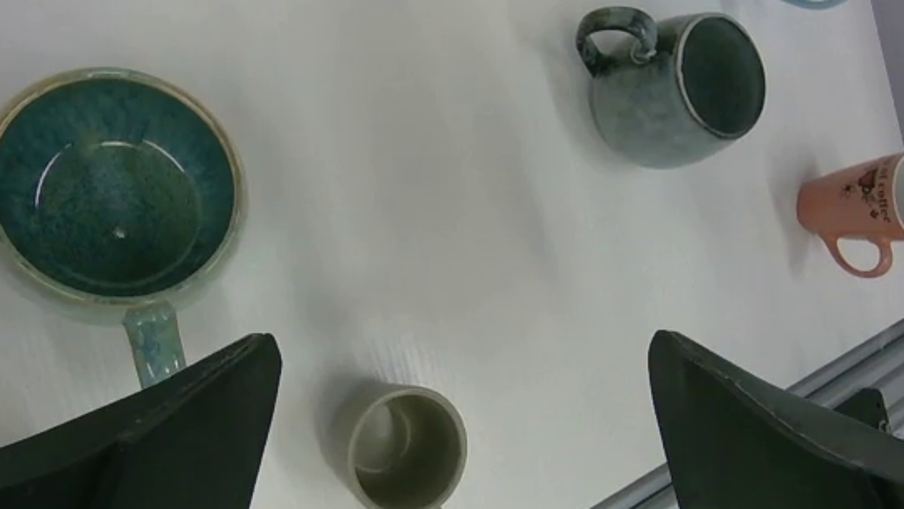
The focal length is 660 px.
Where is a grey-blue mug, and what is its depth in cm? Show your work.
Location: (677, 89)
Edges: (589, 99), (760, 59)
Apparent span = √((760 − 589)² + (99 − 59)²) = 176 px
True span ≈ 11.1 cm
Distance = focal length × true span ÷ apparent span = 660 × 11.1 ÷ 176 = 41.6 cm
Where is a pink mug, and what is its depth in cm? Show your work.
Location: (881, 201)
Edges: (857, 164), (891, 264)
Apparent span = √((891 − 857)² + (264 − 164)²) = 106 px
True span ≈ 8.3 cm
Distance = focal length × true span ÷ apparent span = 660 × 8.3 ÷ 106 = 51.7 cm
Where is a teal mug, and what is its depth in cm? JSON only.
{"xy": [107, 185], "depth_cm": 31.0}
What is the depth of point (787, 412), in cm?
9.5
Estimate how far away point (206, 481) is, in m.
0.110
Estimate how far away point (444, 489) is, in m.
0.337
